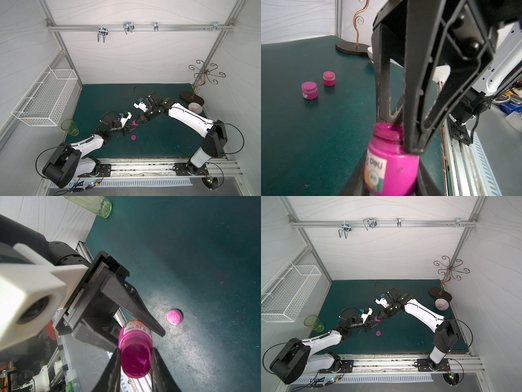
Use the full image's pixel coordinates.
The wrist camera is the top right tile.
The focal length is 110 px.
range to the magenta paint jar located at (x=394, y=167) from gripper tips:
38mm.
